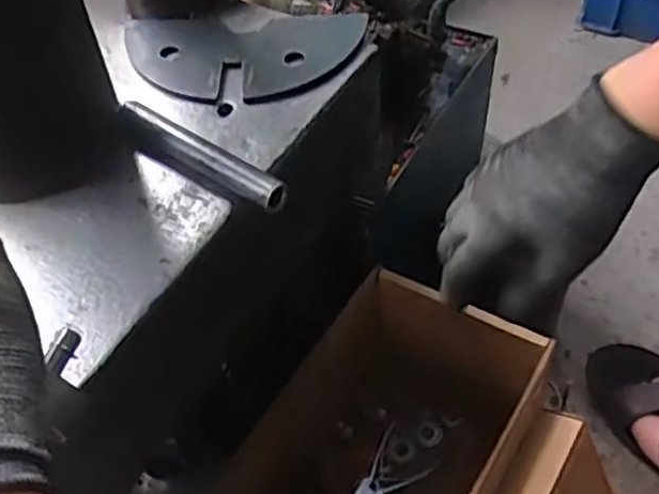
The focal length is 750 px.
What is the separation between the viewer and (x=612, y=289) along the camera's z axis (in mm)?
969

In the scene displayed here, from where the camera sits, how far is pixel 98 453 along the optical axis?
2.427ft

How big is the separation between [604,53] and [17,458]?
48.87 inches

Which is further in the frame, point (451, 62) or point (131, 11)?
point (451, 62)

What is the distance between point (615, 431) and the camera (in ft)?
2.754

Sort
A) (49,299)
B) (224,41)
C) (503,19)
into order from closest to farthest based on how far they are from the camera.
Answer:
(49,299) < (224,41) < (503,19)

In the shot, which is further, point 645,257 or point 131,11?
point 645,257

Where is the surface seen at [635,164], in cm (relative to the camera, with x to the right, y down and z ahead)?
(17.1, -4.6, 42.1)

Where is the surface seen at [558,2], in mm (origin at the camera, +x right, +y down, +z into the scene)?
(428, -456, 1398)

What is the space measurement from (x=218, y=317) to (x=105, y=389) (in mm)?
134

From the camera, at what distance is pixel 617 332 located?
3.048 ft

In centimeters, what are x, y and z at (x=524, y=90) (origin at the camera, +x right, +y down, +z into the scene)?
(32.1, -25.8, 123.3)

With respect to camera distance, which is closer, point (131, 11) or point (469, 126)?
point (131, 11)

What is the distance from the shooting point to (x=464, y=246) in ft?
1.540

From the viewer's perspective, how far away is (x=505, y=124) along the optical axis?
1189mm

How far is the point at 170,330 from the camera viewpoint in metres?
0.759

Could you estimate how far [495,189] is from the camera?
0.456 m

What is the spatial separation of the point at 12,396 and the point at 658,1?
1234mm

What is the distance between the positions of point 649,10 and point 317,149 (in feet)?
2.752

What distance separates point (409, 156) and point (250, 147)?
285mm

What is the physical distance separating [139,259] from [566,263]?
258 millimetres

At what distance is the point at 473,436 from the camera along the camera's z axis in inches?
32.20

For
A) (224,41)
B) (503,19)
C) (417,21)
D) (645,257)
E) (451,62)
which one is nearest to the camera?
(224,41)
